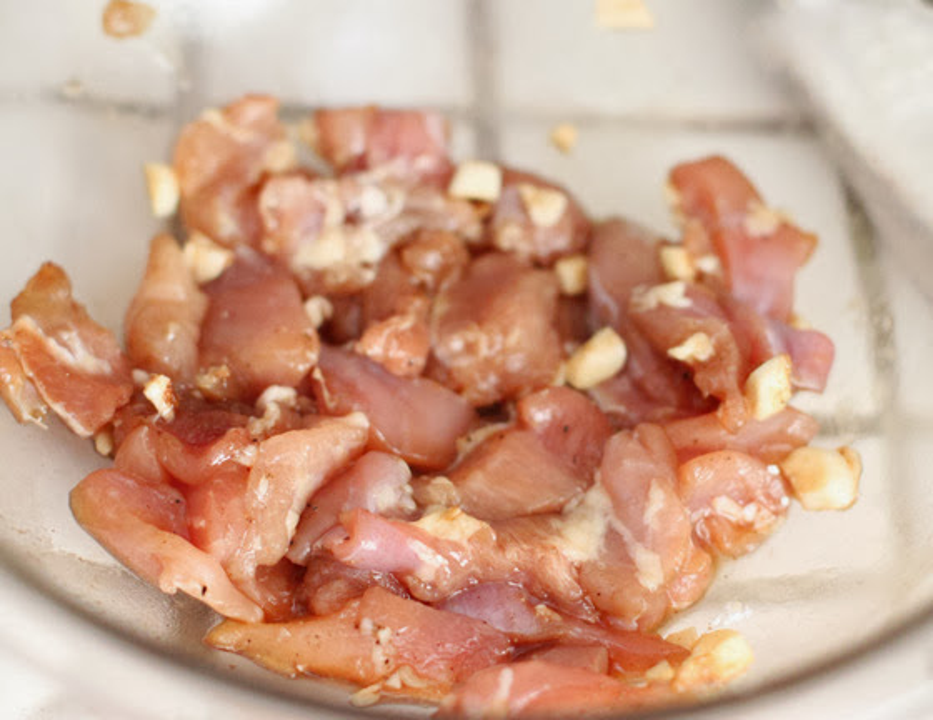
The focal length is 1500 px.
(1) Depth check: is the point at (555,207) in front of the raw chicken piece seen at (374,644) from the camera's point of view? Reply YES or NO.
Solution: NO.
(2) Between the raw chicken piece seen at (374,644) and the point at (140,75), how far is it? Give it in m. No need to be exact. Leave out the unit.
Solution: 0.14
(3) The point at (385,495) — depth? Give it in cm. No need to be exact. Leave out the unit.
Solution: 26
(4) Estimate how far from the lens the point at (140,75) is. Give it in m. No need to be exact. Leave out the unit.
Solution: 0.32
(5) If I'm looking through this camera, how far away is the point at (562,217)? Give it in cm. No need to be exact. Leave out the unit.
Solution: 31
